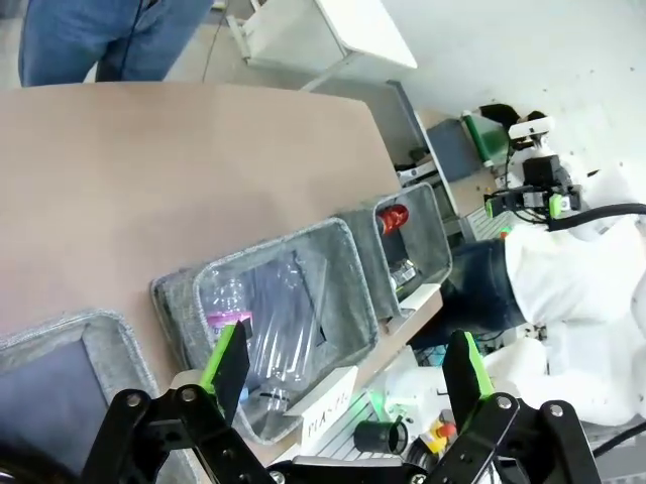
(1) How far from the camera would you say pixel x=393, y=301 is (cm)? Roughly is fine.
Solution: 61
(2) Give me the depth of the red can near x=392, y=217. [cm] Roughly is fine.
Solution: 74
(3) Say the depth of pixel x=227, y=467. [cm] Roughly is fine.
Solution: 7
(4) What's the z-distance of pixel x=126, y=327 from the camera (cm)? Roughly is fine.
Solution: 29
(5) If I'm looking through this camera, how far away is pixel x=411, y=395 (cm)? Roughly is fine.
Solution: 83
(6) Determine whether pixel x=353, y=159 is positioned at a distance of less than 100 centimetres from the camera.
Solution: Yes.
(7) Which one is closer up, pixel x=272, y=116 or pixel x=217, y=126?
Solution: pixel x=217, y=126
